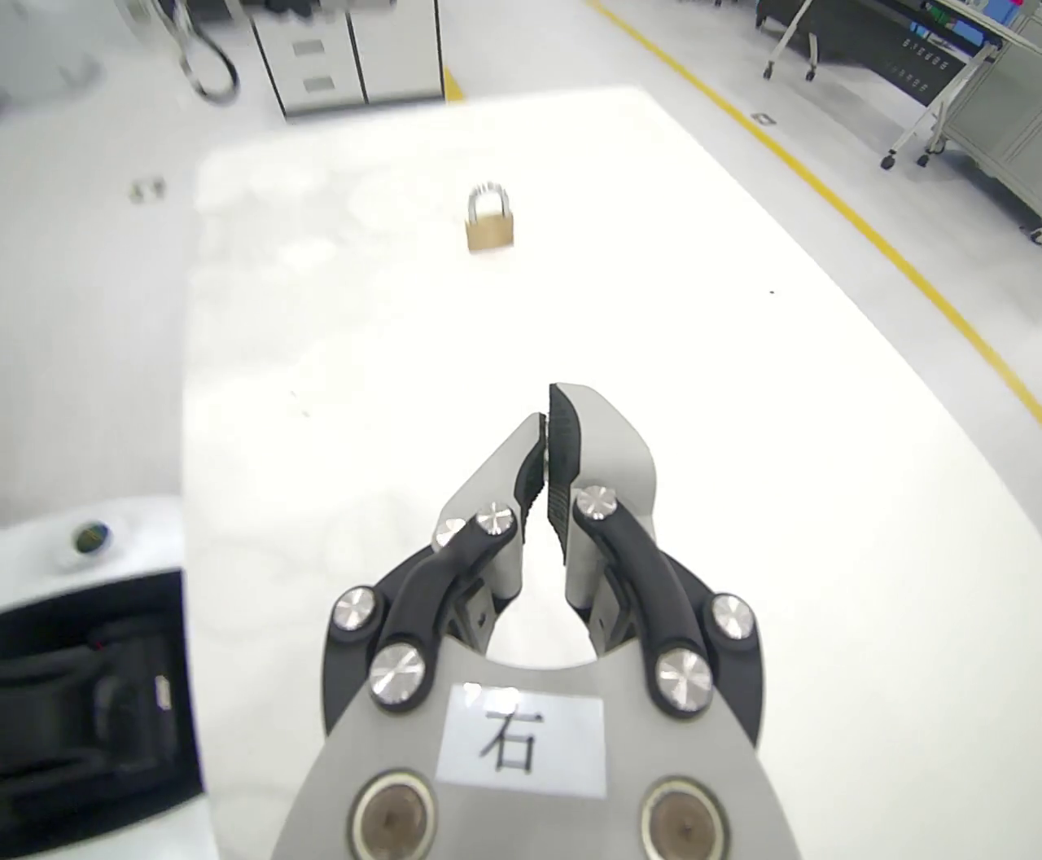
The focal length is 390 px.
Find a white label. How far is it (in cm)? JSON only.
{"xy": [508, 739], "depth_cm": 5.0}
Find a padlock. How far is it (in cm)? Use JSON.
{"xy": [486, 231], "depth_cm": 35.8}
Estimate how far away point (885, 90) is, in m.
2.354
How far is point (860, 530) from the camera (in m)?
0.249
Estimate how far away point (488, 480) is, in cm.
9.9
